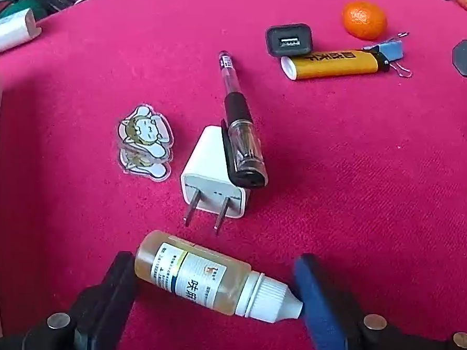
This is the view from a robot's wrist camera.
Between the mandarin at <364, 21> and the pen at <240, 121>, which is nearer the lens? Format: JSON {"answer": "pen"}
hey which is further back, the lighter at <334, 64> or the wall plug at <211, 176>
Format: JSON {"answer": "lighter"}
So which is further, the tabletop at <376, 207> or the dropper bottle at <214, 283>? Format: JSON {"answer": "tabletop"}
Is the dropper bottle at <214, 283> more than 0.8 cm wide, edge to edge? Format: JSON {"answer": true}
